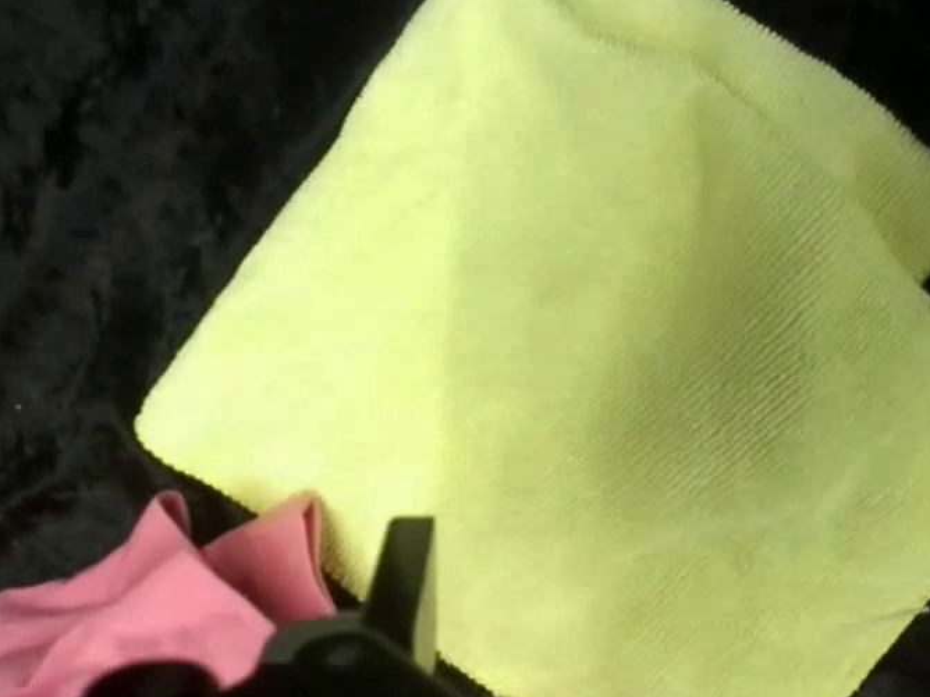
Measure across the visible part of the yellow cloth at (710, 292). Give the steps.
Actual size ≈ 17.5 cm
Endpoints: (454, 665), (854, 85)
Size in pixels = √((854 − 454)² + (665 − 85)²) = 705 px
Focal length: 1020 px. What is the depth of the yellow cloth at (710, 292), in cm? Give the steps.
Depth = focal length × actual size / size in pixels = 1020 × 17.5 / 705 = 25.3 cm
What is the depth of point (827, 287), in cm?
23.8
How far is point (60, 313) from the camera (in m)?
0.28
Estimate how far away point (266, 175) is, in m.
0.27
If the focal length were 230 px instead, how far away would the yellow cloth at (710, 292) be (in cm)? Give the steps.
Depth = focal length × actual size / size in pixels = 230 × 17.5 / 705 = 5.7 cm
